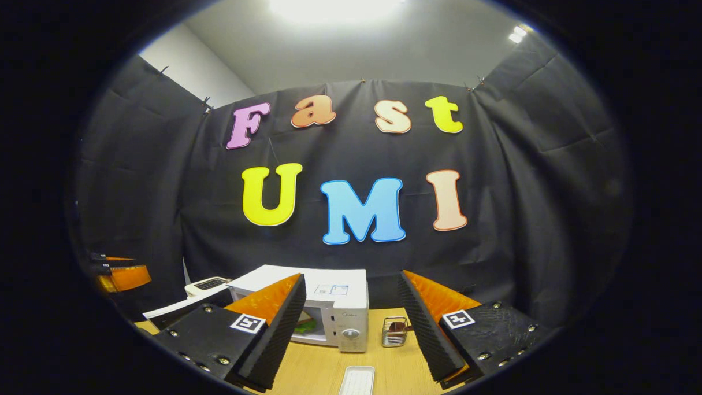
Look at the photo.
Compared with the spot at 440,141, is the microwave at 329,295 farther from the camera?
no

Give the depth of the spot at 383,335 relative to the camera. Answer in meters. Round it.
The depth is 0.38 meters.

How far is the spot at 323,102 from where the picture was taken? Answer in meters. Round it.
The spot at 323,102 sits about 0.81 meters away.

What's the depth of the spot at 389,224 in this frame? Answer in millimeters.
I'd say 689 millimeters.

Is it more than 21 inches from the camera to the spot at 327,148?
yes

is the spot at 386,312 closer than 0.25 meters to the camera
no

